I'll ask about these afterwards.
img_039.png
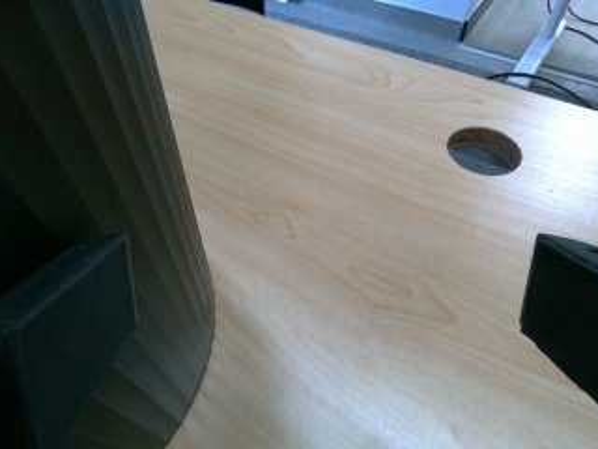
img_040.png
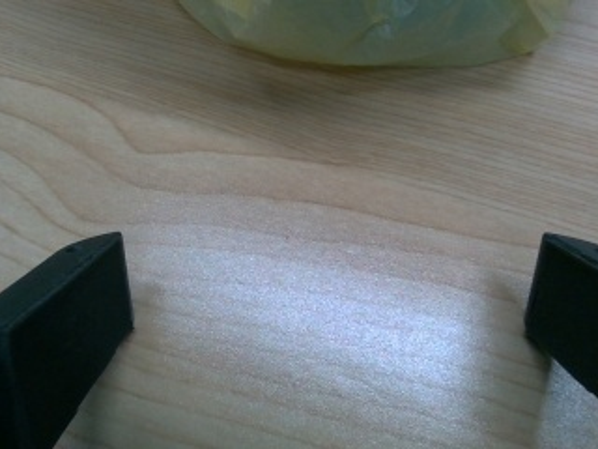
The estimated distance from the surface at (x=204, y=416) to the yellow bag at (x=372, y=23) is 11 cm.
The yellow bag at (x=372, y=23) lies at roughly 11 cm from the camera.
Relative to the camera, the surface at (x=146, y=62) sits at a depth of 13 cm.
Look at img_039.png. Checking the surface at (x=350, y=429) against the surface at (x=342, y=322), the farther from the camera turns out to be the surface at (x=342, y=322).
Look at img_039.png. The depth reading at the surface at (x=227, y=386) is 19 cm.
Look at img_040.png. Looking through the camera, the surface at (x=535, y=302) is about 8 cm away.
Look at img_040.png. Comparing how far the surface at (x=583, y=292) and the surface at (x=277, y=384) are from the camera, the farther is the surface at (x=277, y=384).
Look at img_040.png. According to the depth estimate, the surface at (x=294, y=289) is 10 cm from the camera.
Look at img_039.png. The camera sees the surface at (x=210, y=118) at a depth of 32 cm.
